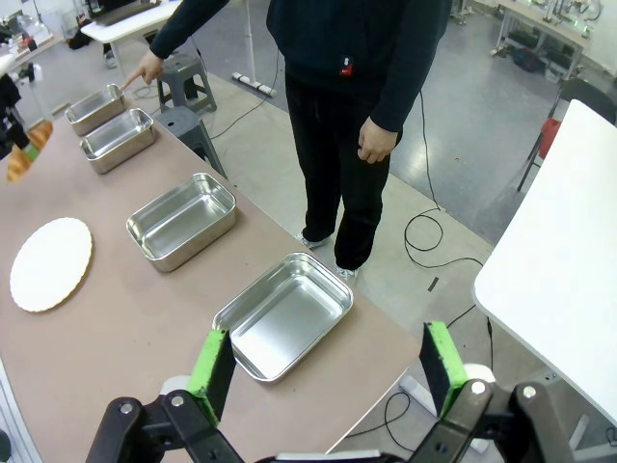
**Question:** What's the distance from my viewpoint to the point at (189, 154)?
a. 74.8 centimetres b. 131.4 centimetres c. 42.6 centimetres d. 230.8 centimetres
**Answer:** a.

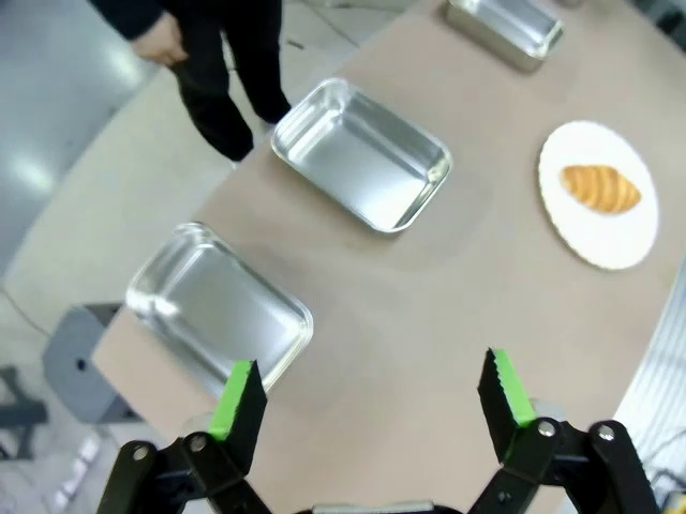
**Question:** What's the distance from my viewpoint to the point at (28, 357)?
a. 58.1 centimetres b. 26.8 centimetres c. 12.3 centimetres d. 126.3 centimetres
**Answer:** d.

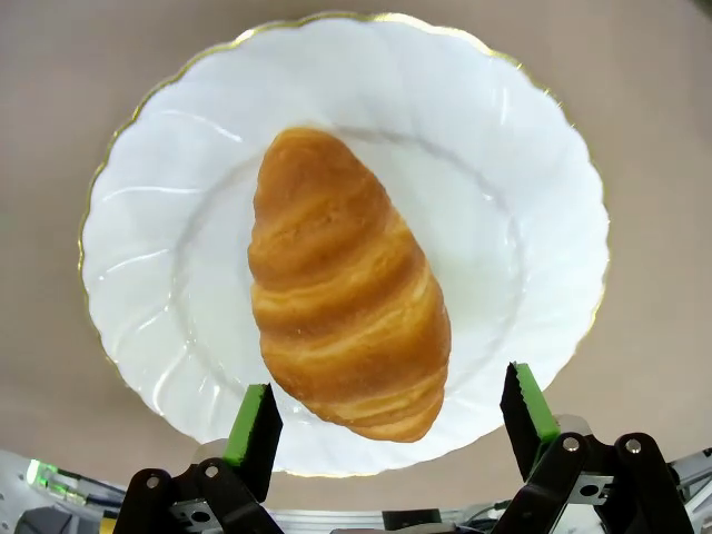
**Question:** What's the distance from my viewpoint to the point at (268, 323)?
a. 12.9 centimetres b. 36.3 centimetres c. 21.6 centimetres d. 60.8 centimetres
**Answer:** a.

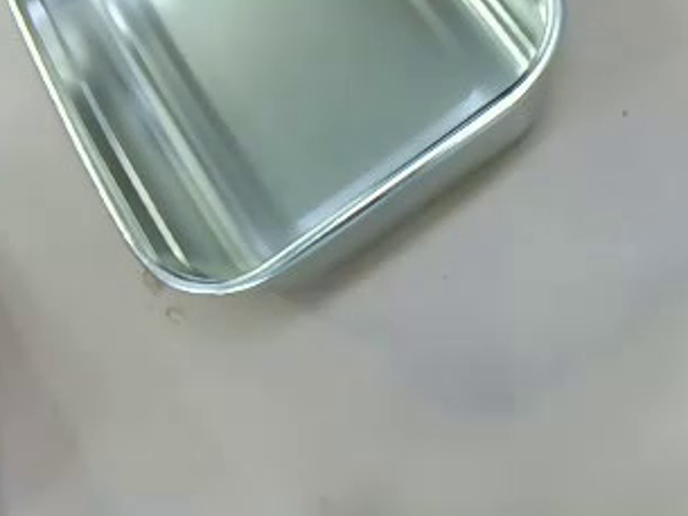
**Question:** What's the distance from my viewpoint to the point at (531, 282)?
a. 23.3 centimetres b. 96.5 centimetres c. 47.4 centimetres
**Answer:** a.

